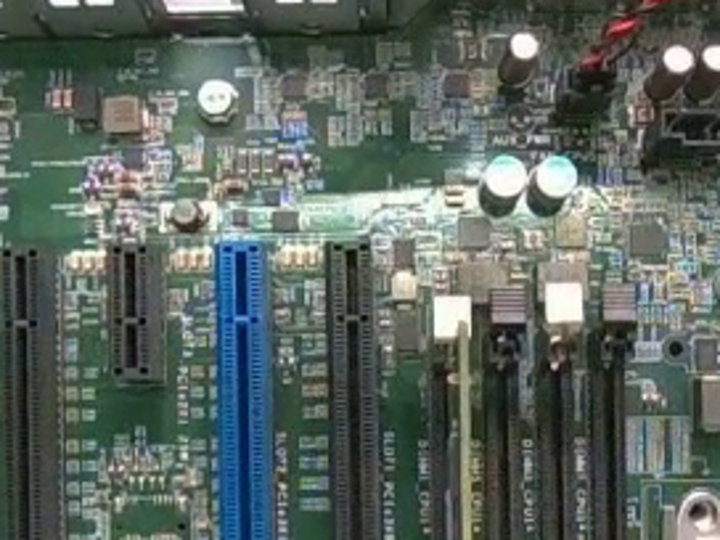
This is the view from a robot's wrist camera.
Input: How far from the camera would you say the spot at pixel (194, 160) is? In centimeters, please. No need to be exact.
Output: 21 centimeters
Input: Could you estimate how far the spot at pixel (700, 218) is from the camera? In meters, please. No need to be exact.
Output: 0.21 meters
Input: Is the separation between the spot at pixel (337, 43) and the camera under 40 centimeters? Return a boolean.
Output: true
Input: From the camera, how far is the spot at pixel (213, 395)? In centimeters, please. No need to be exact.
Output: 20 centimeters
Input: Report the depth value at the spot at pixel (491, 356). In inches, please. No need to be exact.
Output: 8 inches
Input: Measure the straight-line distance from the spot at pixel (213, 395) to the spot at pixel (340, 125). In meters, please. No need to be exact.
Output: 0.06 meters
